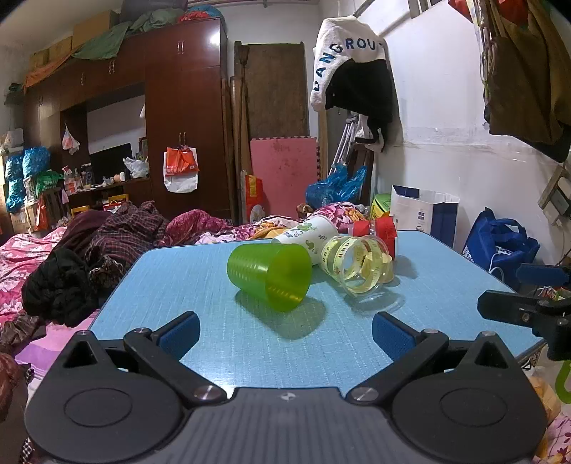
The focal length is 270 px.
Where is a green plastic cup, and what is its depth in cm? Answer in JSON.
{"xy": [269, 275], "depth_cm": 25.7}
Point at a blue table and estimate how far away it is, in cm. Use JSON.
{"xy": [214, 343], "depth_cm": 23.3}
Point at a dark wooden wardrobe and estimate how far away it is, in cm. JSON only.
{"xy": [178, 107], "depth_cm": 198.7}
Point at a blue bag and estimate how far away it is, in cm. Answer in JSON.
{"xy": [500, 246], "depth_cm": 57.2}
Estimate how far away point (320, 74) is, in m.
1.050
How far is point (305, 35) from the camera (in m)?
2.236
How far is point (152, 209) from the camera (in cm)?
126.1
